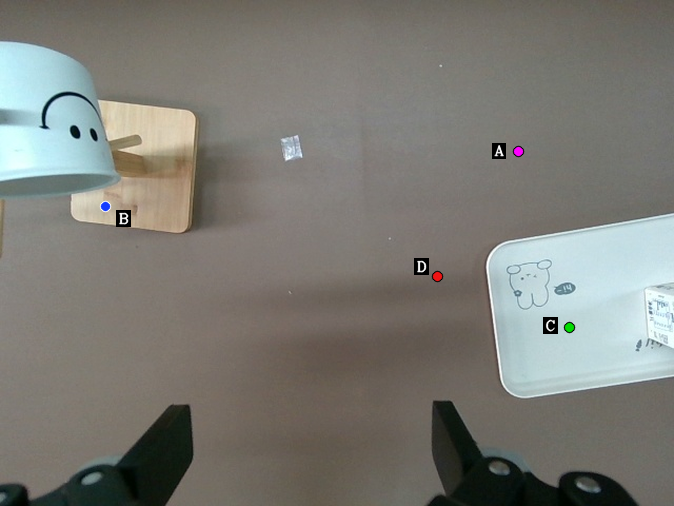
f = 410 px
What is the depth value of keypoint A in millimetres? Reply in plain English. 521 mm, roughly.
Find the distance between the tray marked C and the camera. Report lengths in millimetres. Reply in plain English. About 545 mm from the camera.
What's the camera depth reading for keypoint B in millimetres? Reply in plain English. Roughly 534 mm.
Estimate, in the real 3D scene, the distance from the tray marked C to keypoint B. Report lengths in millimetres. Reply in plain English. Around 638 mm.
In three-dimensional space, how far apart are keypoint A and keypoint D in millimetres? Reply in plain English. That's roughly 191 mm.
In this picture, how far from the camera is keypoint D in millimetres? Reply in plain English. That's 544 mm.
